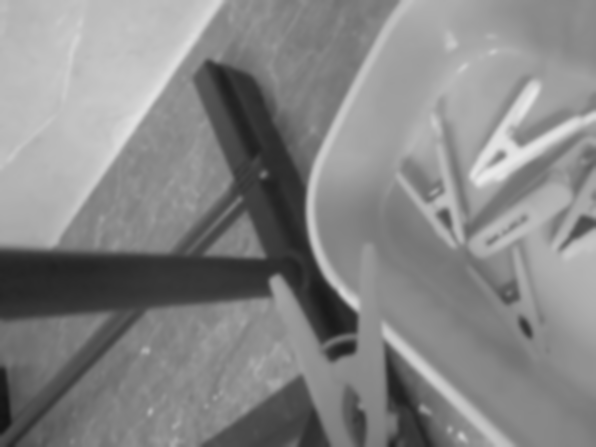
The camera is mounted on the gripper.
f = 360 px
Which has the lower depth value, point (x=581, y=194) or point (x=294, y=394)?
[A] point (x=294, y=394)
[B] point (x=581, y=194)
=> [B] point (x=581, y=194)
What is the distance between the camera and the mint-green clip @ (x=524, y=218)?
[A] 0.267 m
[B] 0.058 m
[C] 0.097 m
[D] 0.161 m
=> [D] 0.161 m
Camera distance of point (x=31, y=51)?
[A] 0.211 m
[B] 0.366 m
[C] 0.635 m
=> [B] 0.366 m
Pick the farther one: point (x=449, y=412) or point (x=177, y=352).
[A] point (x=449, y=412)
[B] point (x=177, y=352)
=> [B] point (x=177, y=352)
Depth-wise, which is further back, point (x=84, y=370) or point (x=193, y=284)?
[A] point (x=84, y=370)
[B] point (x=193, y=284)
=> [A] point (x=84, y=370)
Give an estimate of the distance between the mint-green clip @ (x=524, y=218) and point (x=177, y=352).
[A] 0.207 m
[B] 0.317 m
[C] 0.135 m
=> [B] 0.317 m
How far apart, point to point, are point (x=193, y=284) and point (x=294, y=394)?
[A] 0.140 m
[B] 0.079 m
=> [A] 0.140 m
